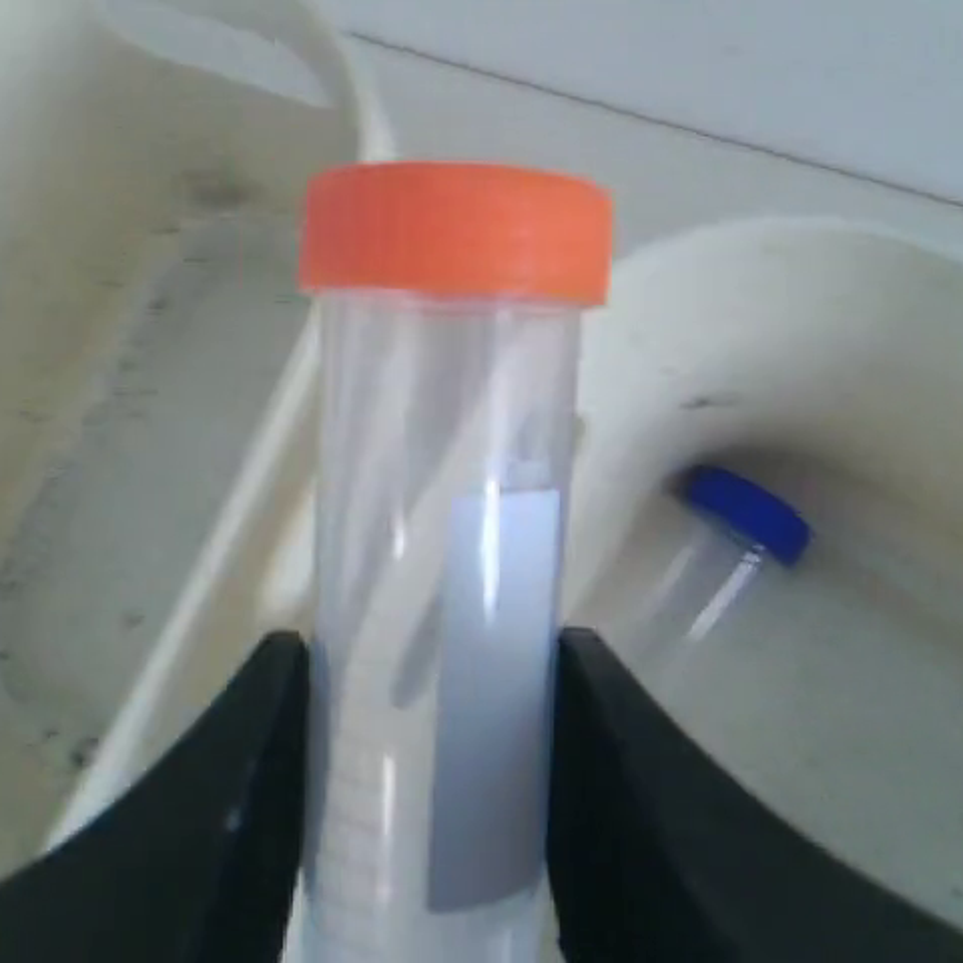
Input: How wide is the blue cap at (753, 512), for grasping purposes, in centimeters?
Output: 1.5 cm
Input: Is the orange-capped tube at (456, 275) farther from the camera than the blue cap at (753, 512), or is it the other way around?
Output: the blue cap
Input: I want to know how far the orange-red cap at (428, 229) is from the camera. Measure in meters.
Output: 0.088 m
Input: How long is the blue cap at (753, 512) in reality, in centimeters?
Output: 3.7 cm
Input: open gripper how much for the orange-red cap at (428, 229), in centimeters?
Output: 1.2 cm
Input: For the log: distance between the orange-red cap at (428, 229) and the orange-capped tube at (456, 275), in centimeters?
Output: 0.5 cm
